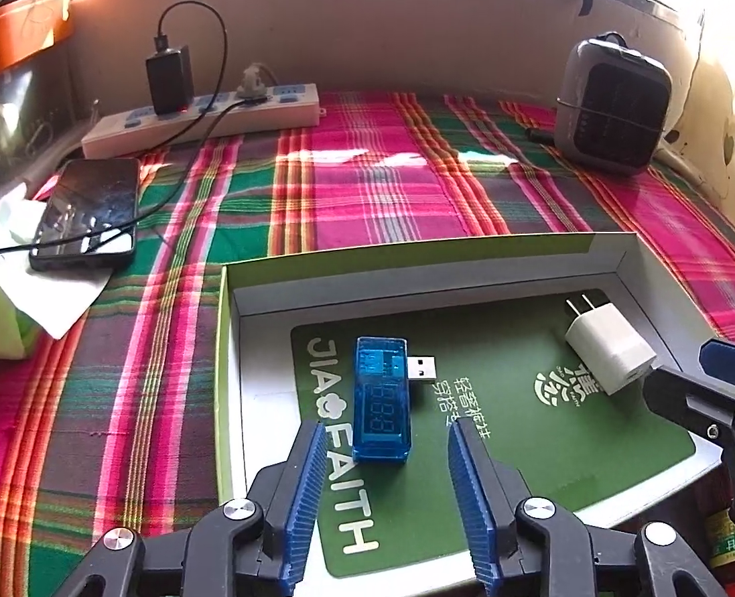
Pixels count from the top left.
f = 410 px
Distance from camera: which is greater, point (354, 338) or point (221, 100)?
Out of point (354, 338) and point (221, 100), the one further from the camera is point (221, 100).
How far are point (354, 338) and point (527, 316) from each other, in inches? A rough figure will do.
A string stretched from point (354, 338) to point (527, 316) would measure 4 inches.
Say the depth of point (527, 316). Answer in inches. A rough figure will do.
The distance between the lens and point (527, 316) is 8 inches.
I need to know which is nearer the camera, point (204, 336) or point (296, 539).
Depth-wise, of point (204, 336) and point (296, 539), the nearer is point (296, 539).
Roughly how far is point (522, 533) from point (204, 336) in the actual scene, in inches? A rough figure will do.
Taking depth into account, point (522, 533) and point (204, 336) are 7 inches apart.
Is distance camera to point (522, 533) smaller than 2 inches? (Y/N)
N
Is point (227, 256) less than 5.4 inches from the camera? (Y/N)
N
